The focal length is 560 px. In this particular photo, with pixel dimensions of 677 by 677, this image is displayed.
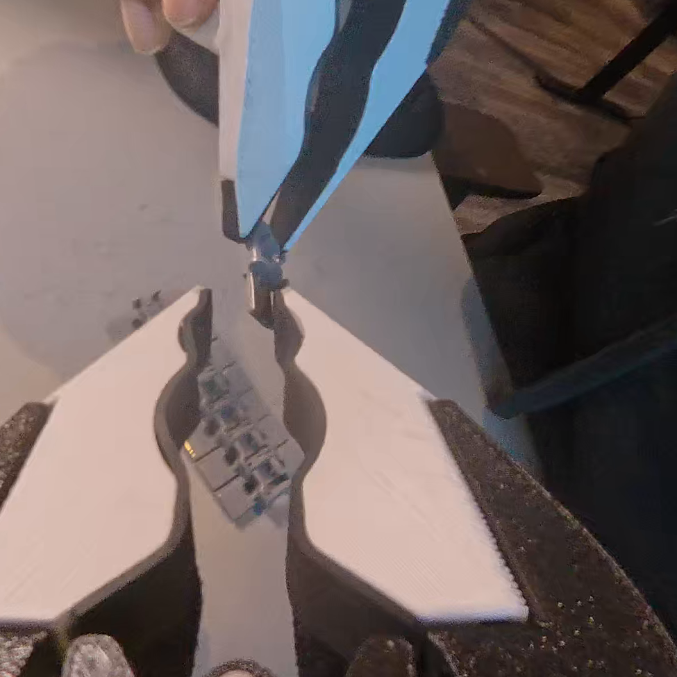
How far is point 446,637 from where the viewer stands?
0.210 feet

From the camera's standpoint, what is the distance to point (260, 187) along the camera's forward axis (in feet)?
0.445

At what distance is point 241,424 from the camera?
0.675 feet

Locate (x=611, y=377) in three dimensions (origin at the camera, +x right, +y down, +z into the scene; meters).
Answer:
(0.109, 0.017, 0.252)

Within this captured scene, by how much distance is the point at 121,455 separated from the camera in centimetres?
8.0

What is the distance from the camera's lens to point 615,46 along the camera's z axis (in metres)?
3.163

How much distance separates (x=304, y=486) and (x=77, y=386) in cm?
4.6

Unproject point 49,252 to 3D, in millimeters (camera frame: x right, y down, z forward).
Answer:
(-109, -32, 196)

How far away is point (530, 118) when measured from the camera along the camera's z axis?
229.0cm

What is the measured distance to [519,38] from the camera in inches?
103.66

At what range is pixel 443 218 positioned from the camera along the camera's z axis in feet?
1.117

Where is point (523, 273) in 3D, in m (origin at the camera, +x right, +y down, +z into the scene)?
(0.097, -0.035, 0.329)

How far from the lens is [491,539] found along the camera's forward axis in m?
0.076
